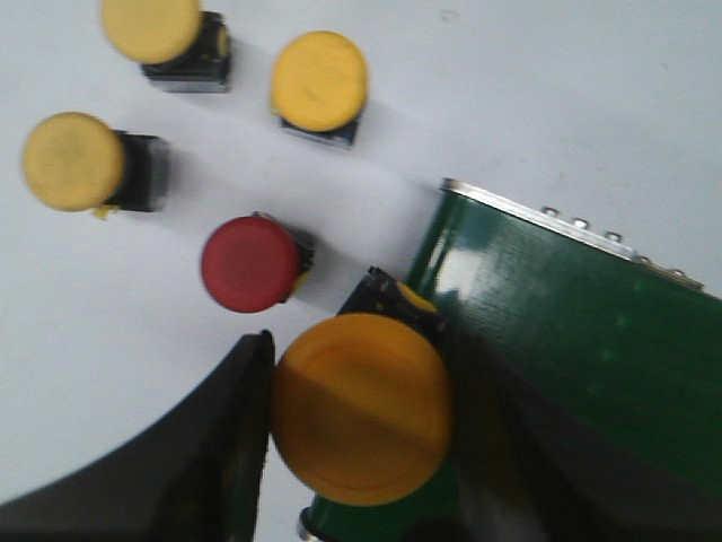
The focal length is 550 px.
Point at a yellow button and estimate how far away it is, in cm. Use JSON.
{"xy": [319, 87], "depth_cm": 21.5}
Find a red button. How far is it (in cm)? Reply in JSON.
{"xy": [249, 262], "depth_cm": 21.7}
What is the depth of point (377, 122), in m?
0.291
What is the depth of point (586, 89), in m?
0.293
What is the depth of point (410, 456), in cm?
11.3
